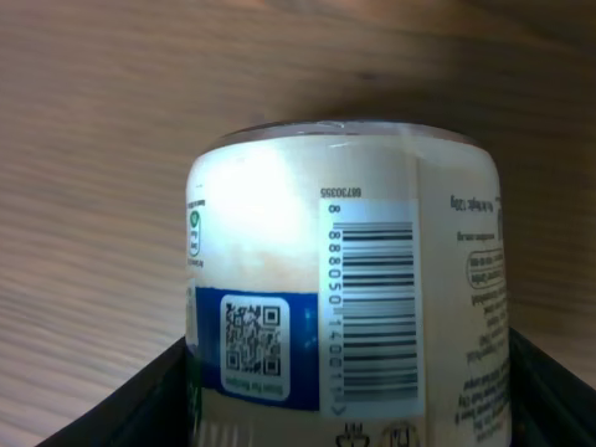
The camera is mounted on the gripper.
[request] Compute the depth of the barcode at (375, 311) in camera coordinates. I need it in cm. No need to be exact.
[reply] About 6 centimetres from the camera.
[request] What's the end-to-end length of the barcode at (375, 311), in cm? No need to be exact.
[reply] around 3 centimetres
